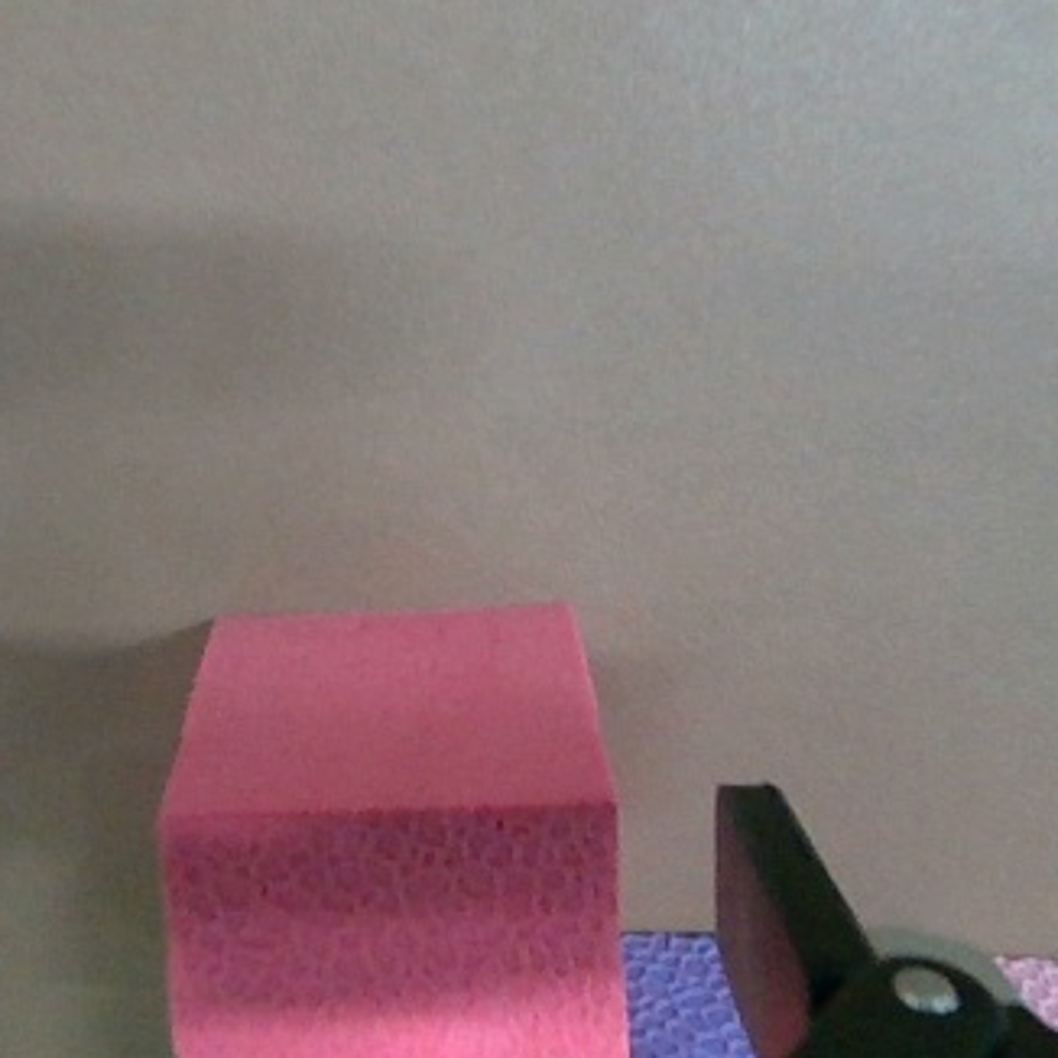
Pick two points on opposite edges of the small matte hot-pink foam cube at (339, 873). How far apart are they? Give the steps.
True size ≈ 5.7 cm
Opposite edges: (165, 880), (619, 864)
Size in pixels = √((619 - 165)² + (880 - 864)²) = 454 px
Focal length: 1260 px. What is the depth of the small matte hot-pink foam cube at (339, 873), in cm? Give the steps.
Distance from the camera = focal length × true size / size in pixels = 1260 × 5.7 / 454 = 15.8 cm
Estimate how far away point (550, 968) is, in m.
0.160
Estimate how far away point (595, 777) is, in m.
0.161
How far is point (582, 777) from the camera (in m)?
0.162
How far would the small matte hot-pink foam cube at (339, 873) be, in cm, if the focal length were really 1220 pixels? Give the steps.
Distance from the camera = focal length × true size / size in pixels = 1220 × 5.7 / 454 = 15.3 cm
